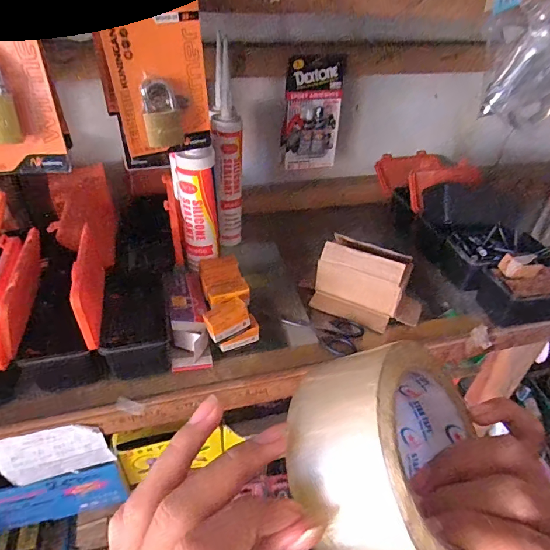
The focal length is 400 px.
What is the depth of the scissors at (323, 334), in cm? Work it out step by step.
Edges: (282, 323), (363, 329)
True size across the view ≈ 11.3 cm
Size in pixels = sqrt((363 - 282)^2 + (329 - 323)^2) = 81 px
Depth = focal length * true size / size in pixels = 400 * 11.3 / 81 = 55.8 cm
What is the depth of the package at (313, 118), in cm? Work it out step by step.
Edges: (317, 54), (307, 169)
True size across the view ≈ 19.6 cm
Size in pixels = sqrt((317 - 307)^2 + (169 - 54)^2) = 115 px
Depth = focal length * true size / size in pixels = 400 * 19.6 / 115 = 68.2 cm
